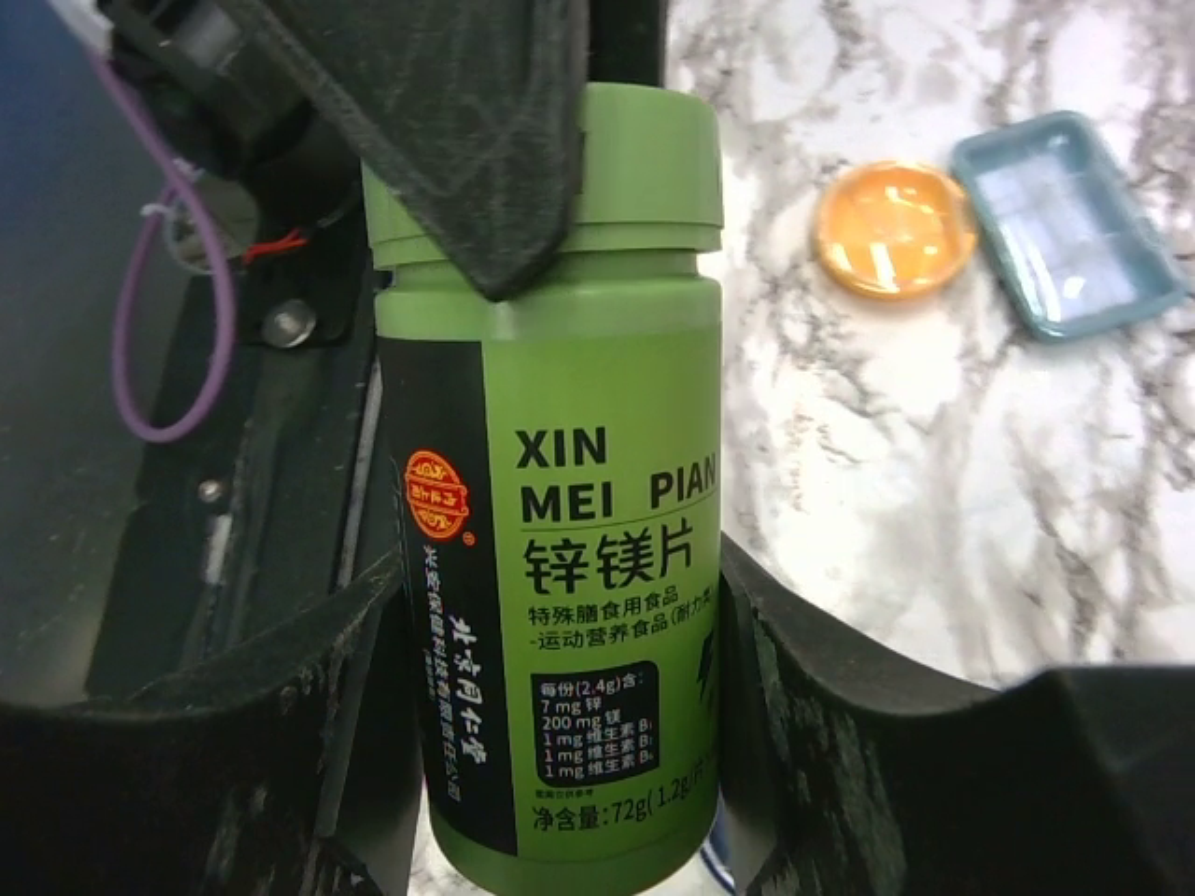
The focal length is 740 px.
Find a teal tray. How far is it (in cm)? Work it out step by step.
Location: (1080, 260)
Edges: (994, 264), (1129, 188)
Apparent span = √((1129 − 994)² + (264 − 188)²) = 155 px
True span ≈ 6.9 cm
Distance = focal length × true span ÷ apparent span = 740 × 6.9 ÷ 155 = 32.9 cm
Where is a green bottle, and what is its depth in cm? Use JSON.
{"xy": [553, 415], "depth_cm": 8.7}
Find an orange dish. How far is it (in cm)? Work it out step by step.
Location: (893, 234)
Edges: (816, 231), (975, 231)
Apparent span = 975 − 816 = 159 px
True span ≈ 7.4 cm
Distance = focal length × true span ÷ apparent span = 740 × 7.4 ÷ 159 = 34.4 cm
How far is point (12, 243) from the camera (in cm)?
47.4
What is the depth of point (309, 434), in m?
0.393
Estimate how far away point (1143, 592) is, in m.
0.301
